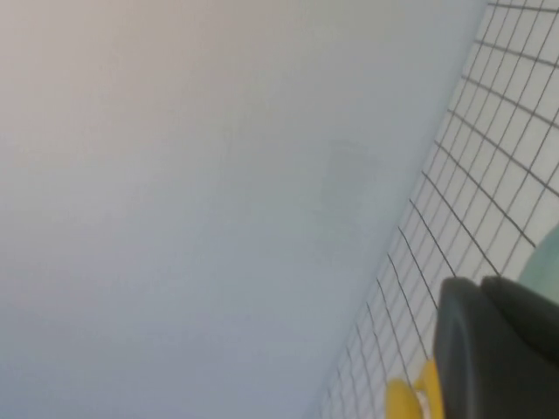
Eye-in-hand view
<question>Estimate the camera's range to the point at (348, 346). Answer in mm. No need to be exact. Answer in a sentence.</question>
<answer>I'd estimate 899 millimetres.</answer>
<question>How far from the point at (319, 100) is the point at (125, 17)? Answer in mm. No need to be exact. Tell me briefly.</question>
<answer>~268 millimetres</answer>
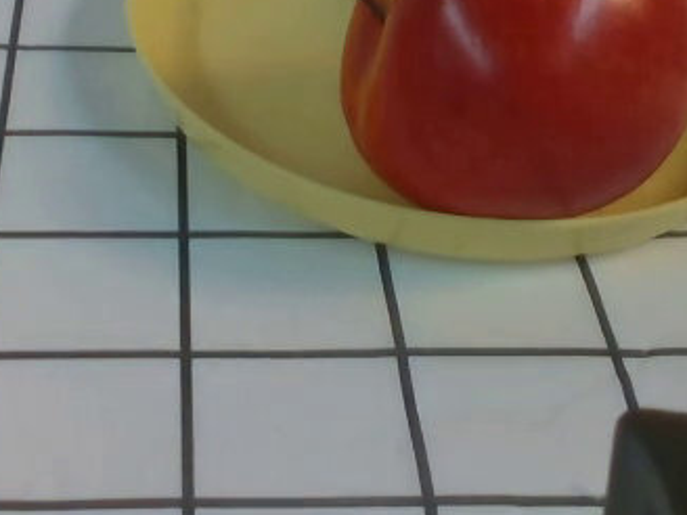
<question>Estimate the camera's range to the point at (401, 1). Answer in mm. No need to be exact. Answer in a sentence.</question>
<answer>I'd estimate 275 millimetres.</answer>
<question>How far from the point at (614, 130) is the point at (317, 442)? Answer in mm. No need to be exact. Tell me briefly.</question>
<answer>~90 millimetres</answer>
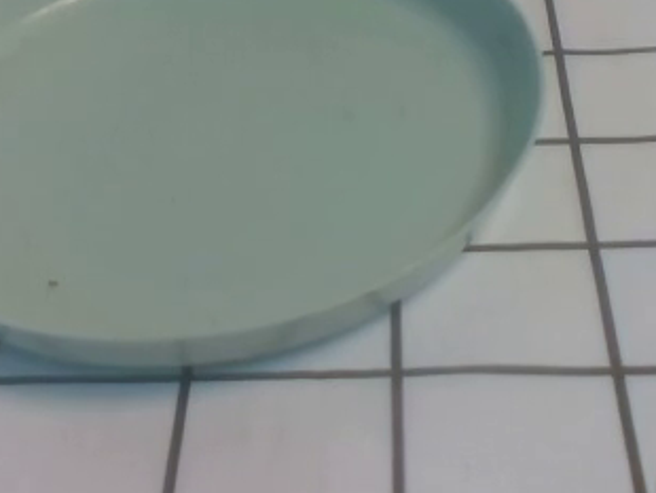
<question>Estimate the camera's range to the point at (608, 130). Answer in mm. No need to be exact. Answer in a sentence.</question>
<answer>I'd estimate 357 millimetres.</answer>
<question>How far from the point at (621, 362) is the point at (322, 70)? Answer in mm. No need to be exact. Tell me briefly.</question>
<answer>~129 millimetres</answer>
